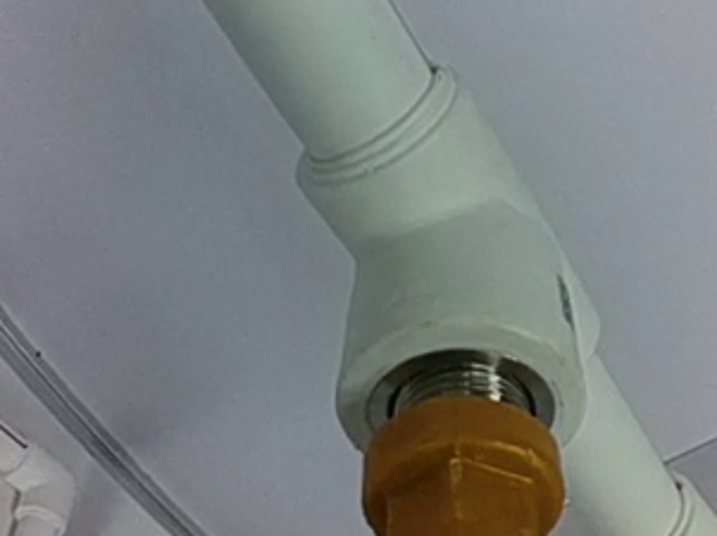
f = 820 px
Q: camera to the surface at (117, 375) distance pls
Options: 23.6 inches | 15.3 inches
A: 23.6 inches
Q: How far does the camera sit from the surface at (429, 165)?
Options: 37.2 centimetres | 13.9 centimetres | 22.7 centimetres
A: 13.9 centimetres
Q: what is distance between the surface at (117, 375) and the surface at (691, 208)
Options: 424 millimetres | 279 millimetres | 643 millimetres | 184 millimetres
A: 424 millimetres
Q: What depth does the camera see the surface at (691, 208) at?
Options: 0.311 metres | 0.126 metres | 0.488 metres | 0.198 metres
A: 0.488 metres
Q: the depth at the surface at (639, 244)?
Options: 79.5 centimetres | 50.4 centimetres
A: 50.4 centimetres
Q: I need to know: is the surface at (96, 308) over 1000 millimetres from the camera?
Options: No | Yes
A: No
